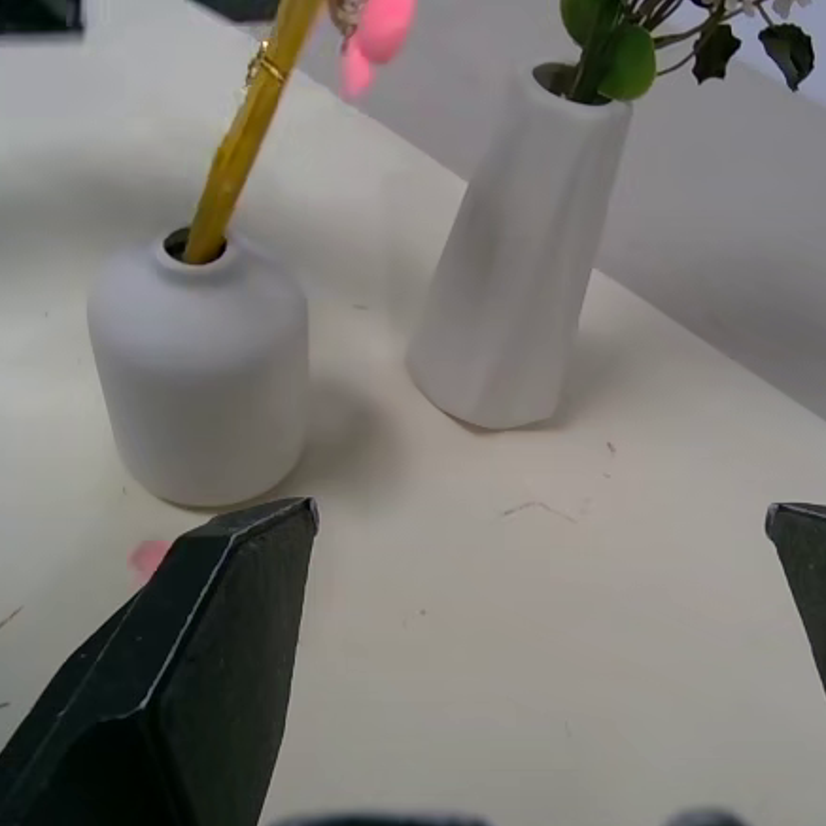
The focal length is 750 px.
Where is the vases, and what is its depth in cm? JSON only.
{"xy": [197, 384], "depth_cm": 23.3}
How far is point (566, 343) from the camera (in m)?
0.32
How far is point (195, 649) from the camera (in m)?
0.06
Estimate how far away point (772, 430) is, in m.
0.39
